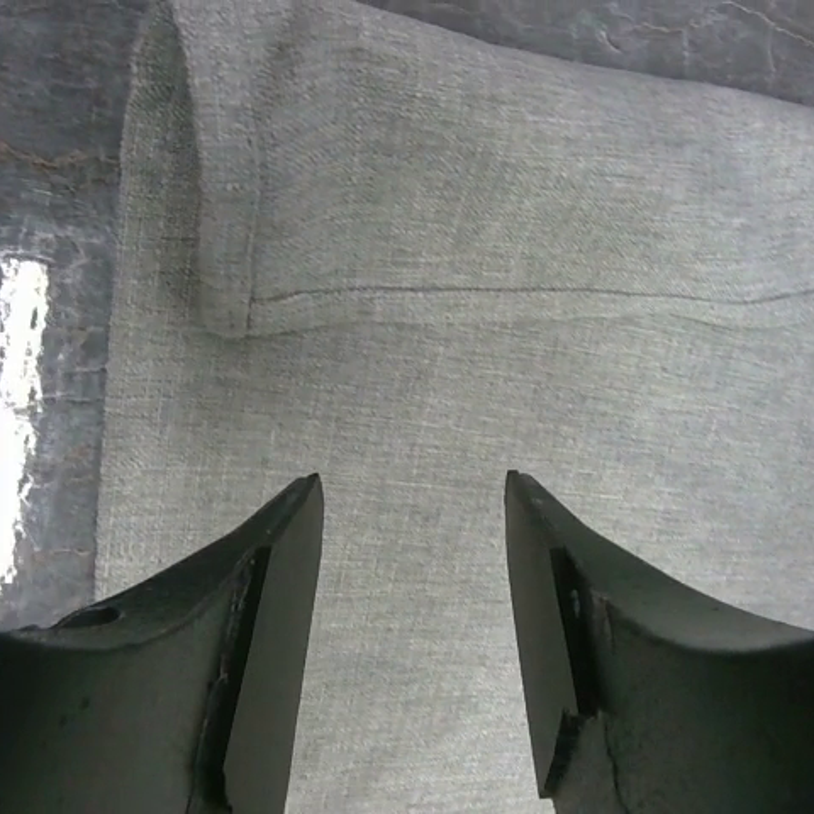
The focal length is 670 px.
Projected onto the approach axis, the distance from the fingertips to the cloth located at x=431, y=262 comes to 6.0 centimetres.
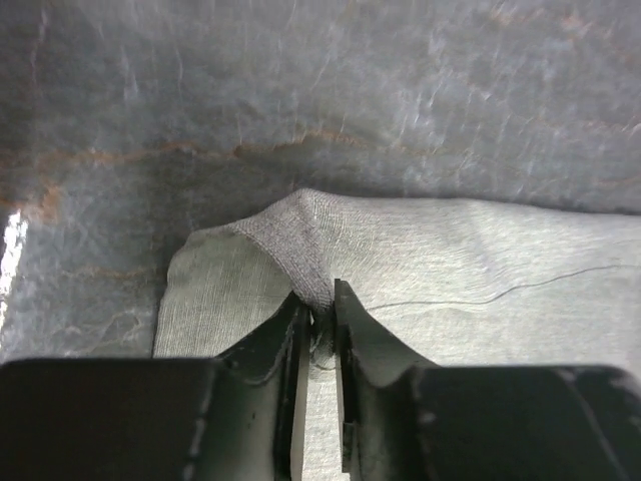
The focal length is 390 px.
Projected onto the approach axis, the distance from the fingertips to the cloth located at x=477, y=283 comes to 4.5 centimetres.
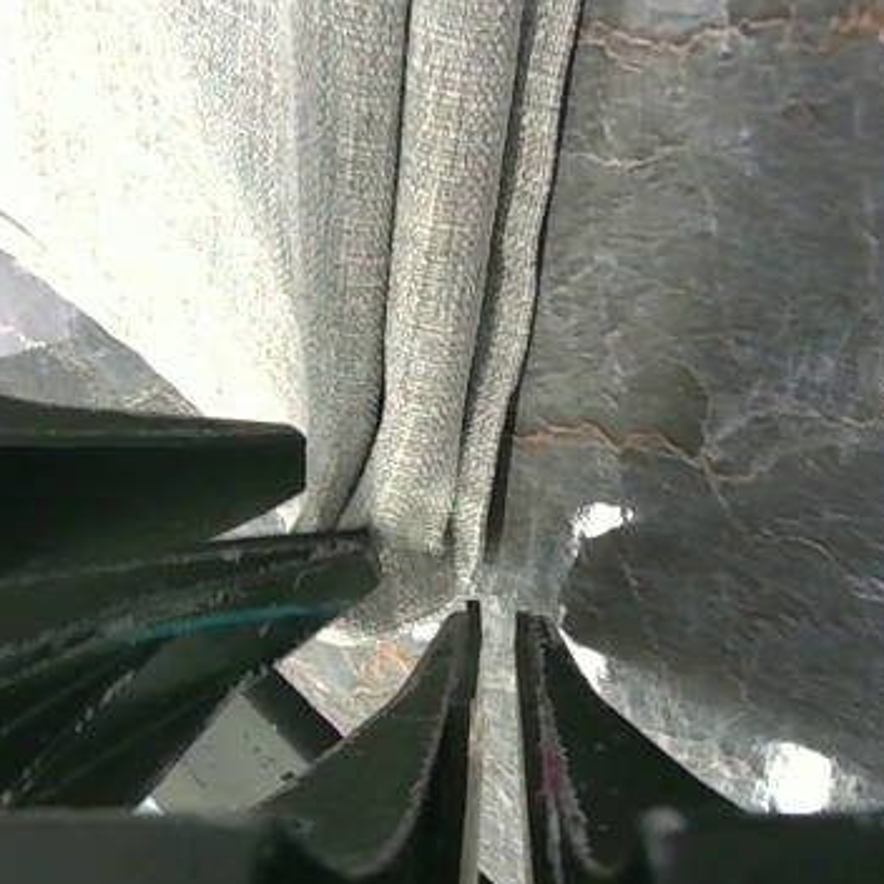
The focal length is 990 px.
Projected onto the approach axis, the distance from the fingertips to the cloth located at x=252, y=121 comes to 6.2 centimetres.
